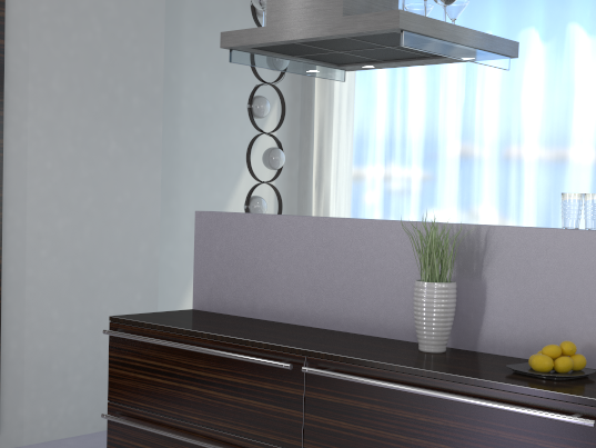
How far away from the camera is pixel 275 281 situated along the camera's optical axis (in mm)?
4121

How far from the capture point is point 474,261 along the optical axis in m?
3.49

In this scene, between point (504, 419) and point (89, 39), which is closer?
point (504, 419)

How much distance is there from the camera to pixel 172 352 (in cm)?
384

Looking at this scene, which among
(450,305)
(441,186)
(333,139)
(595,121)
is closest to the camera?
(450,305)

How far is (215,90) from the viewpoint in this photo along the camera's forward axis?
7.34 m

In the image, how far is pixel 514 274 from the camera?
3.38 meters

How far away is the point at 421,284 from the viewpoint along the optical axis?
3.40m

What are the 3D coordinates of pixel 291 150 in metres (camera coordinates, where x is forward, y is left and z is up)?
(8.00, 0.05, 0.59)

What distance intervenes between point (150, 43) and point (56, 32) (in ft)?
2.14

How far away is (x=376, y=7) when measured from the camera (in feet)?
13.6

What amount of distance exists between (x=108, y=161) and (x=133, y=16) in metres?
0.85

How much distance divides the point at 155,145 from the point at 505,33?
8.31 feet

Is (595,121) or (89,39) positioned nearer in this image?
(89,39)

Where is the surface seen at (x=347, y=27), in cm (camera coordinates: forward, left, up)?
(395, -20, 78)

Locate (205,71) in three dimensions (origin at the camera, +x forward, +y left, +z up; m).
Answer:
(7.26, 0.68, 1.11)

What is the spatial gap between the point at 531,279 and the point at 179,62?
428 cm

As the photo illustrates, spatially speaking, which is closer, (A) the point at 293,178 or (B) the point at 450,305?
(B) the point at 450,305

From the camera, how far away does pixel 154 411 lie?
12.8 ft

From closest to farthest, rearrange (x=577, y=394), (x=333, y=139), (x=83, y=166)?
(x=577, y=394)
(x=83, y=166)
(x=333, y=139)

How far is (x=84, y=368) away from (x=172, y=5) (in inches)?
111

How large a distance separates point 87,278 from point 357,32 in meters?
2.35

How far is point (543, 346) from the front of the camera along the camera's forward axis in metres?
3.31
